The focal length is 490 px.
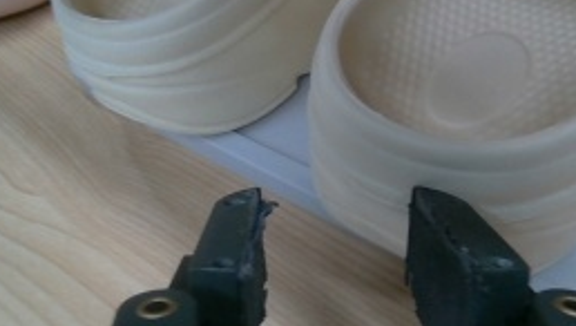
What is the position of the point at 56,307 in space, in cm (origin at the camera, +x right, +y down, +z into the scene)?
(-7.9, 4.9, 16.4)

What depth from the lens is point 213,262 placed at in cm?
7.2

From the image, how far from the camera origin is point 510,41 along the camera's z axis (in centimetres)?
14.2

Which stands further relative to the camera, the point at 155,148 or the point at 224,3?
the point at 155,148

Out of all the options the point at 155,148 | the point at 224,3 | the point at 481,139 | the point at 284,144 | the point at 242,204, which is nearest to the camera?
the point at 242,204

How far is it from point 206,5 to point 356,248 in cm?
8.7

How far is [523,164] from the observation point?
0.312 feet

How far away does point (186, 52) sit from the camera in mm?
150

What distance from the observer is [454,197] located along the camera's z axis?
0.099 m

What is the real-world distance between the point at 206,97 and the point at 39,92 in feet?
0.380

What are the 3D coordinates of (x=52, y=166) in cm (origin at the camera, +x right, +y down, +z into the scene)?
(-9.8, 0.2, 20.4)

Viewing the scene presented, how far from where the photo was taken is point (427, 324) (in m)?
0.084

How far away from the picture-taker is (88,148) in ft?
0.675

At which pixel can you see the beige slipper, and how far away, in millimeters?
(485, 70), 137 millimeters

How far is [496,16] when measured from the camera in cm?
14.7

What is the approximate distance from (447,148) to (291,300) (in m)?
0.077

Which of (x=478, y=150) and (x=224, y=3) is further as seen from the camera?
(x=224, y=3)

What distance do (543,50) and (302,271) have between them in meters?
0.096
